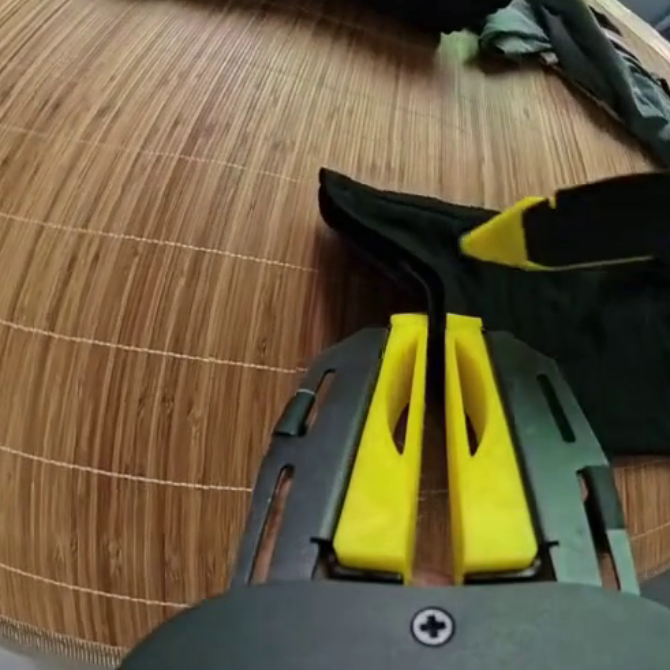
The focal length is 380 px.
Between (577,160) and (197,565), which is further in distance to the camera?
(577,160)

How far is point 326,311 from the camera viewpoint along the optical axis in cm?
27.2

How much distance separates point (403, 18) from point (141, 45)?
311 mm

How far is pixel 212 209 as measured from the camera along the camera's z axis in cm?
27.3

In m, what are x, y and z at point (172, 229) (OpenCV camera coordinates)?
(-0.118, -0.072, 0.263)

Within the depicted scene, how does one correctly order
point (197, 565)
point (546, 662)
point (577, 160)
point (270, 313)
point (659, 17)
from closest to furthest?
point (546, 662)
point (197, 565)
point (270, 313)
point (577, 160)
point (659, 17)

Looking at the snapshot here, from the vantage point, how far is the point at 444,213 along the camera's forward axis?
11.50 inches

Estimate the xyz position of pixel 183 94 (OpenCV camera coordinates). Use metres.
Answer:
(-0.145, -0.205, 0.296)

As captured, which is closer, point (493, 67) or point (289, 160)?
point (289, 160)

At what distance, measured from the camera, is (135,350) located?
0.776 ft

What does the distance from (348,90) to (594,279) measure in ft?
1.020

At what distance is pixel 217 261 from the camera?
0.265 metres

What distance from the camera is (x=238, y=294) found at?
0.859 feet

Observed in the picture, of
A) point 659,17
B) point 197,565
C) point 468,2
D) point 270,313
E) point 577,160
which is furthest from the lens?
point 659,17

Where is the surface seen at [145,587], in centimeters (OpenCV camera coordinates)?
(-12.4, 14.9, 19.6)

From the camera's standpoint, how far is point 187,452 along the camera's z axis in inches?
8.95

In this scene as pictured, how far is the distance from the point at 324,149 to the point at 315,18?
0.686 ft

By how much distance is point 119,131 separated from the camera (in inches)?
10.78

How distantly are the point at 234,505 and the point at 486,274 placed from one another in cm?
25.5

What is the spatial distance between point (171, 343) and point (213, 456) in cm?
7.5

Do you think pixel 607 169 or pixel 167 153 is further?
pixel 607 169

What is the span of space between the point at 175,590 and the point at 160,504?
2.11 inches

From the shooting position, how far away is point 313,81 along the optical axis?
33.0 cm
